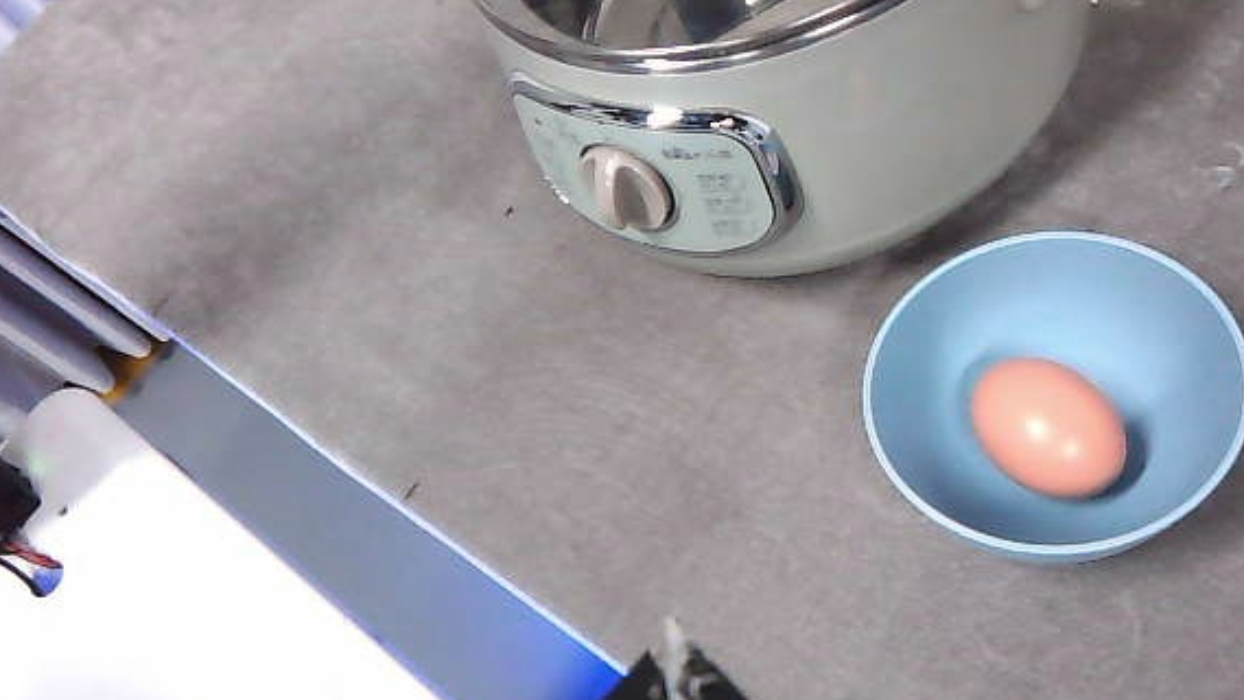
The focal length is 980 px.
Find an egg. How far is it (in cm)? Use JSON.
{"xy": [1048, 429], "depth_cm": 34.1}
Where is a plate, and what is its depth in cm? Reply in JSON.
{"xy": [921, 355], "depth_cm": 36.6}
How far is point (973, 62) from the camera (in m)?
0.340
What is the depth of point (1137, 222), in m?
0.402
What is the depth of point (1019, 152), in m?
0.399
